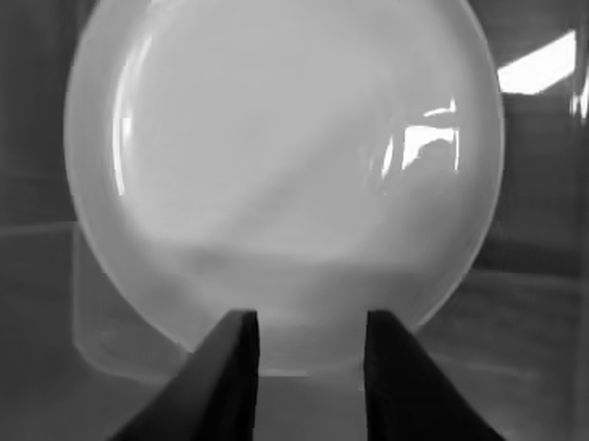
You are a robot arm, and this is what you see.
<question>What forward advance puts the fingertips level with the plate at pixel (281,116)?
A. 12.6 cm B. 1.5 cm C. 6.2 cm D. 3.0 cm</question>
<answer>A</answer>
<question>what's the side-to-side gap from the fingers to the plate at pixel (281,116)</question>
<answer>0.9 cm left.</answer>
